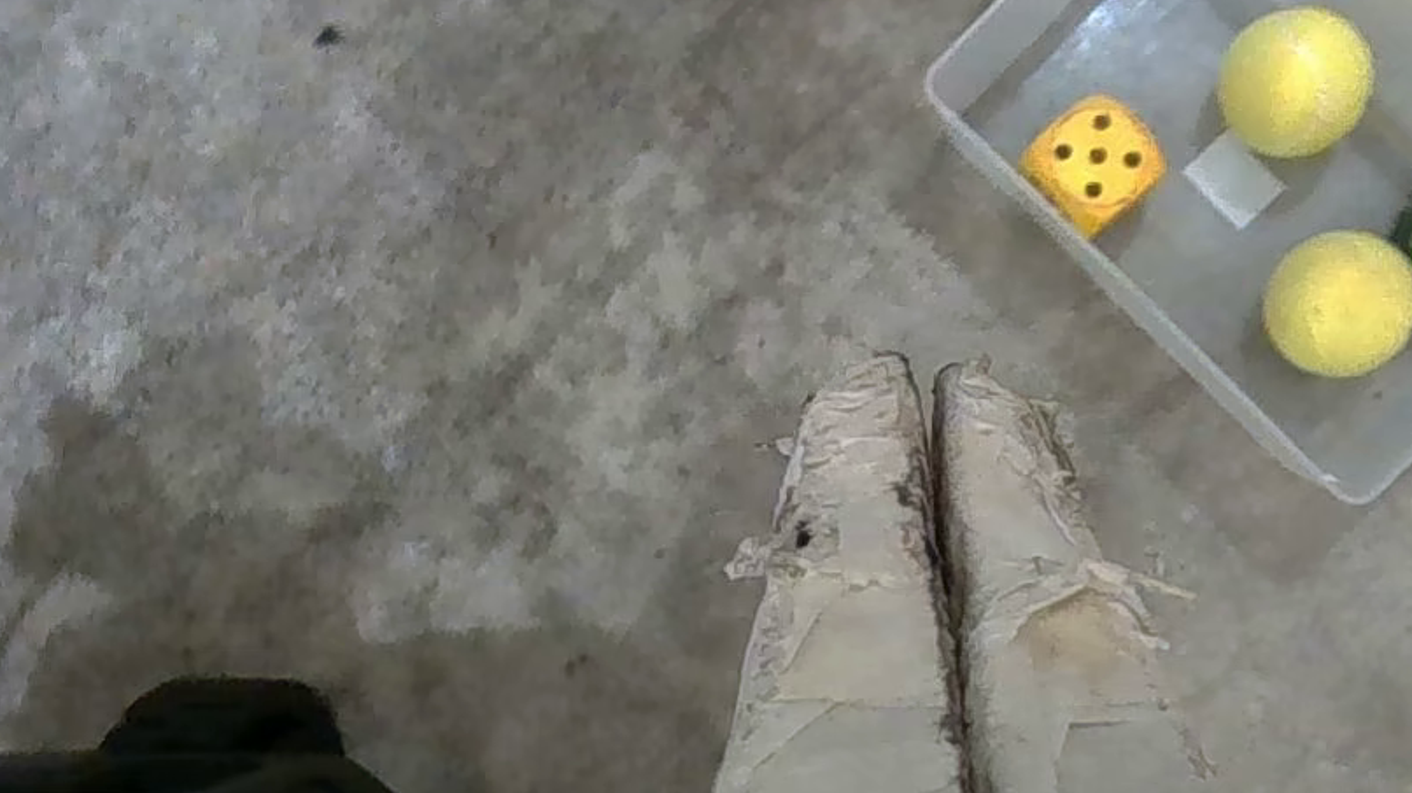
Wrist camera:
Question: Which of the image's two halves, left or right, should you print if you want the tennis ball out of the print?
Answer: Left.

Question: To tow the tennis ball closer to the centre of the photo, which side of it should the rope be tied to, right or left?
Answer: Left.

